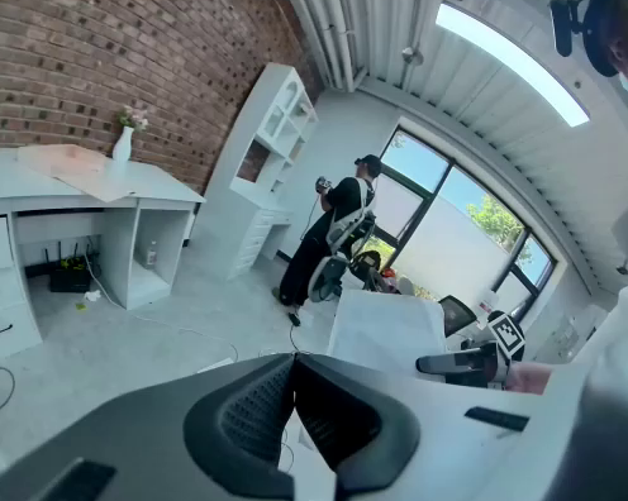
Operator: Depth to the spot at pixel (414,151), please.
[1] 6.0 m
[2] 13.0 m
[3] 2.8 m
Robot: 3
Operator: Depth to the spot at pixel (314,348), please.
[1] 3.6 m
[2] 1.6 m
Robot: 2
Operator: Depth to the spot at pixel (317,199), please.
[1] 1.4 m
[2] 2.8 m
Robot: 2
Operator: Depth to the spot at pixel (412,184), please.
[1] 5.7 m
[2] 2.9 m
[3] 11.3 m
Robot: 2
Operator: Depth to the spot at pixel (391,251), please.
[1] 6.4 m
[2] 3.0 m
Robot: 2
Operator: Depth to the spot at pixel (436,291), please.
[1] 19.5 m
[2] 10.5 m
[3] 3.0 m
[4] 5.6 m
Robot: 3
